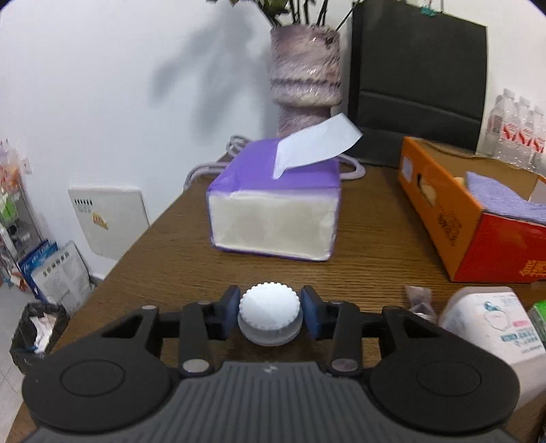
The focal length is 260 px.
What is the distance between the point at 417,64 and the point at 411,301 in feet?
1.316

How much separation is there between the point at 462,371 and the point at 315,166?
0.564 feet

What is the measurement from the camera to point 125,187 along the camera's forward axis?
728 mm

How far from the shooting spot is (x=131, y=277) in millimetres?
197

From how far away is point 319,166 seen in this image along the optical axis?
0.639 feet

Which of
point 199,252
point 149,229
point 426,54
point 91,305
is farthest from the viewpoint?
point 426,54

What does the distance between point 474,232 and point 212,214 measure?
0.210 metres

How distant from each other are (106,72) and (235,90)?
0.420 metres

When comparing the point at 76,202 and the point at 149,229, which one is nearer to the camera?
the point at 149,229

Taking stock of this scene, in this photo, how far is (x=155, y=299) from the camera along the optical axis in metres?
0.179

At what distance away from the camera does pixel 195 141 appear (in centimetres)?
60.4

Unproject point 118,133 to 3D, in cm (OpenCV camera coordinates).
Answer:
(-45.6, -28.7, 62.5)

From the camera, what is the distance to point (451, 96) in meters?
0.327

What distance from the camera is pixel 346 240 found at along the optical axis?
23.9 cm

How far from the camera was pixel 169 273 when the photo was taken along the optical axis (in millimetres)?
203

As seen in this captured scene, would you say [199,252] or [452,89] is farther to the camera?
[452,89]

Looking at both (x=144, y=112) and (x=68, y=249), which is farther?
(x=68, y=249)

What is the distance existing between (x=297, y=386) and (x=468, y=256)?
0.190 m

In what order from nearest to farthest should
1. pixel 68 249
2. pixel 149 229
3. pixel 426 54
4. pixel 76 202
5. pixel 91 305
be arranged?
pixel 91 305
pixel 149 229
pixel 426 54
pixel 76 202
pixel 68 249

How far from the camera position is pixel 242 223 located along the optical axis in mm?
201

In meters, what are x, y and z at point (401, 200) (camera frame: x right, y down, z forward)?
(0.174, -0.039, 0.310)

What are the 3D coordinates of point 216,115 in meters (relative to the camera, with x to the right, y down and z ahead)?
(-0.130, -0.272, 0.557)

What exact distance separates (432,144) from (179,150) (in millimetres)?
584
